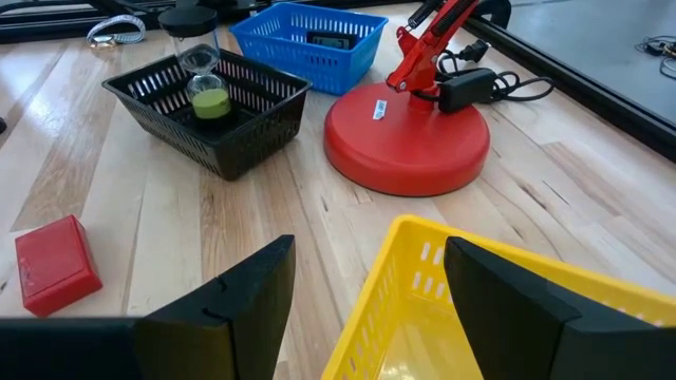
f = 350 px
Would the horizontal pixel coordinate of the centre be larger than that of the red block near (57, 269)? yes
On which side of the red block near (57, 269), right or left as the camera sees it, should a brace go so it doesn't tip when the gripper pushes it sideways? left
